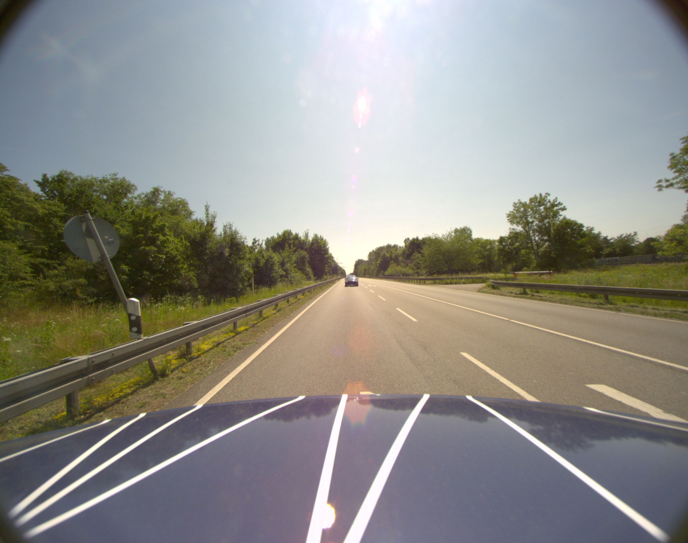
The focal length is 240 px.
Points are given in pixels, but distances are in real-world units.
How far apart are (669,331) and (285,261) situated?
26144mm

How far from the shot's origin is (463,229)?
4784 cm

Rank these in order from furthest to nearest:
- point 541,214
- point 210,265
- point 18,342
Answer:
point 541,214 > point 210,265 > point 18,342

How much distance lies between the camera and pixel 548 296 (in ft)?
44.9

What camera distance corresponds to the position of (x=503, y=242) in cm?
5091

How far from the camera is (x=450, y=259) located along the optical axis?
42009 mm

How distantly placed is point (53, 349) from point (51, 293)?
447 inches

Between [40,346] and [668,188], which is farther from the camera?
[668,188]

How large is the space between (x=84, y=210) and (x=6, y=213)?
7676 mm

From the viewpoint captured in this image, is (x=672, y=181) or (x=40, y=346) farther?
(x=672, y=181)

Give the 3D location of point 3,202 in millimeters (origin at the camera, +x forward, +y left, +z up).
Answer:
(15597, 22068, 4632)

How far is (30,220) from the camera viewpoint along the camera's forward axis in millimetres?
17110

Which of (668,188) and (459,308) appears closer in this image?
(459,308)

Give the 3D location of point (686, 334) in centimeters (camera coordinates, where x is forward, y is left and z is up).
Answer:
(588, -831, -146)

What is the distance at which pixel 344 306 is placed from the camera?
12.3 metres

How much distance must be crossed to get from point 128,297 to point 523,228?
54.8m

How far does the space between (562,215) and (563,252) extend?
29.3ft

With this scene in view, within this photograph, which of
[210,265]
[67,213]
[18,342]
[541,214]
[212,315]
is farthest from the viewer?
[541,214]

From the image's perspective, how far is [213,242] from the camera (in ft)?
51.9

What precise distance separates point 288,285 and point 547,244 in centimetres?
3769

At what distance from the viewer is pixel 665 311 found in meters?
8.60

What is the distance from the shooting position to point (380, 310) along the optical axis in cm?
1099

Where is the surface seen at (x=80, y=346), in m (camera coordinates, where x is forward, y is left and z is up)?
(4.99, 5.46, -1.50)
